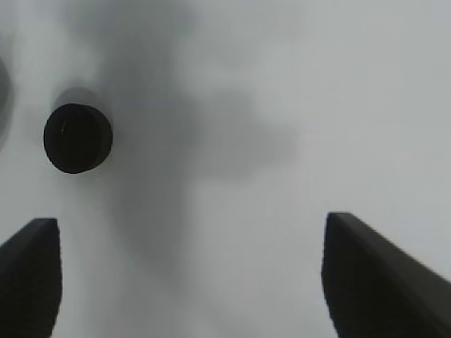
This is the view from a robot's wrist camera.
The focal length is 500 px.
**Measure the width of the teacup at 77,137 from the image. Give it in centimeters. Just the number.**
4.5

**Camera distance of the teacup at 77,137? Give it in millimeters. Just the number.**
322

